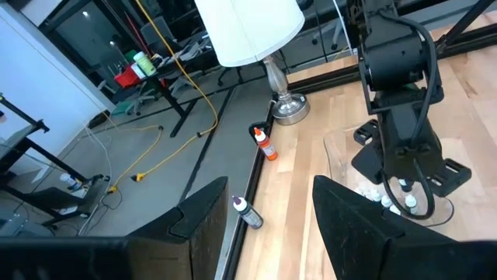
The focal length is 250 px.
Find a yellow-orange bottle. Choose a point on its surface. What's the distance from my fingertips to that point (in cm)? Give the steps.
Where the fingertips would meet: pixel (274, 186), depth ≈ 11.0 cm
Yellow-orange bottle: pixel (265, 144), depth ≈ 72.3 cm
Ahead = object depth - fingertip depth = 72.3 - 11.0 = 61.3 cm
Right of the fingertips ≈ 3.1 cm
Down from the fingertips ≈ -1.4 cm
Distance = √(ahead² + right² + down²) = √(61.3² + 3.1² + (-1.4)²) = 61.4 cm
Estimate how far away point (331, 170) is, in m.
0.633
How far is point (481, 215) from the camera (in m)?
0.422
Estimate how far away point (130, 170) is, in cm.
317.8
